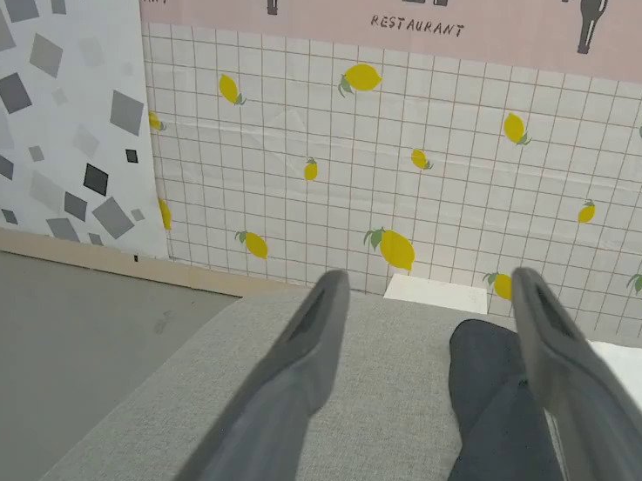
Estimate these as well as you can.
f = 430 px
**Between the lemon-patterned panel at column 422, row 128 and the spot at column 121, row 424, which is further from where the shot was taken? Use a full sentence.**
Comparing the spot at column 121, row 424 with the lemon-patterned panel at column 422, row 128, the object at greater depth is the lemon-patterned panel at column 422, row 128.

**How far off is the spot at column 487, row 64 from the lemon-patterned panel at column 422, row 128 in m? Reply in plain English.**
Straight-line distance, the lemon-patterned panel at column 422, row 128 to the spot at column 487, row 64: 0.172 m.

**Which is nearer to us in this shot, the spot at column 201, row 223 or the spot at column 462, row 450? Use a full sentence.**
Between the spot at column 201, row 223 and the spot at column 462, row 450, the one that comes first in depth is the spot at column 462, row 450.

**Is it the case that the spot at column 246, row 290 lies farther from the camera than the spot at column 487, row 64?**
yes

**How far away from the viewer does the spot at column 634, row 272 sit in m? Use a full sentence.**
The distance between the camera and the spot at column 634, row 272 comes out to 0.798 m.

